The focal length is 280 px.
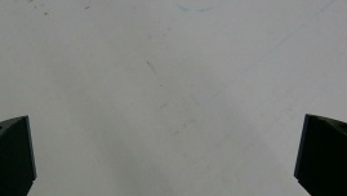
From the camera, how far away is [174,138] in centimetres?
25.6

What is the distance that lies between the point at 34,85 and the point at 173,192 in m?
0.159

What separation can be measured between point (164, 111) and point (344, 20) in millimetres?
222

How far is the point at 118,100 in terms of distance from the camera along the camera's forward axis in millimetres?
256

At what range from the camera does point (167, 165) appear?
247 mm

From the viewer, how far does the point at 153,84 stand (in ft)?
0.875

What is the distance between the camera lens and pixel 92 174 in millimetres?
233

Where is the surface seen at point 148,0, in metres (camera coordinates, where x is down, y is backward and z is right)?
(-0.100, -0.292, -0.026)

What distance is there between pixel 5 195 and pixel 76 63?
0.200 m

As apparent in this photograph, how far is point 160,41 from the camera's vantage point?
28.1 centimetres

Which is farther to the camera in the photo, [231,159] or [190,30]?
[190,30]

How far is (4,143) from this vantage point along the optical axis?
7.4 cm

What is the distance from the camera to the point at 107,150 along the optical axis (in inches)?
9.50

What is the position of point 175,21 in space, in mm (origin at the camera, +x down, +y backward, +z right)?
(-78, -291, 2)

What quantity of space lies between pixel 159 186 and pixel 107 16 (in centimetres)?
17.2

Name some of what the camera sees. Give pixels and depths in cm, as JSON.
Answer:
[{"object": "white sheet", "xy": [132, 82], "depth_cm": 26.3}]

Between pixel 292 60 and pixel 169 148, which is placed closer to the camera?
pixel 169 148

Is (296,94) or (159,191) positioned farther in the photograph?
(296,94)
